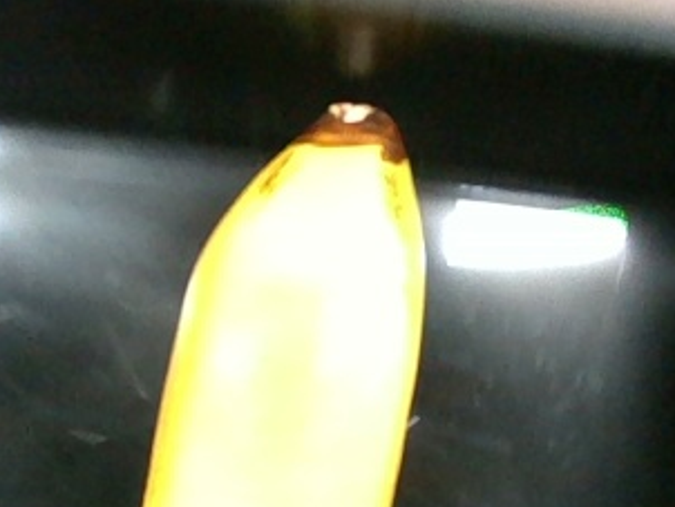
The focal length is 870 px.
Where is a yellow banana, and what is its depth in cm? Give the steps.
Position in the image: (282, 425)
Edge pixels: (152, 463), (388, 501)
Size in the image = √((388 − 152)² + (501 − 463)²) = 239 px
True size ≈ 3.5 cm
Depth = focal length × true size / size in the image = 870 × 3.5 / 239 = 12.7 cm
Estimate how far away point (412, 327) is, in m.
0.124
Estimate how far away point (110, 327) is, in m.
0.192
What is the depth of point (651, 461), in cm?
20.1
